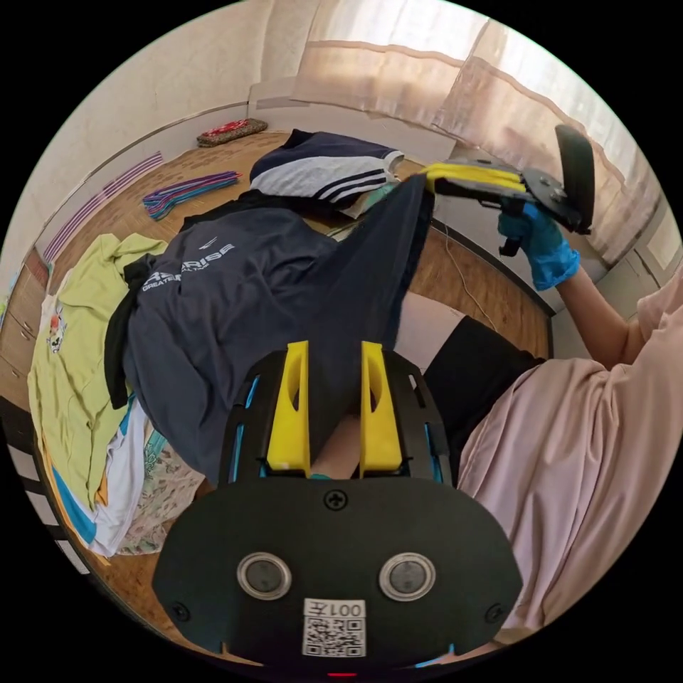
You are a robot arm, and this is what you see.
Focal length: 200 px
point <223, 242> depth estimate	0.350 metres.
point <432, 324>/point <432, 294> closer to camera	Point <432, 324>.
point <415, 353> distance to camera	0.233 metres.
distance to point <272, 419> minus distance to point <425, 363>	-0.153 metres.
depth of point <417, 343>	0.237 metres.
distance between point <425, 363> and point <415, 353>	0.017 metres.
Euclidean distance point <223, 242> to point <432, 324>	0.432 metres.
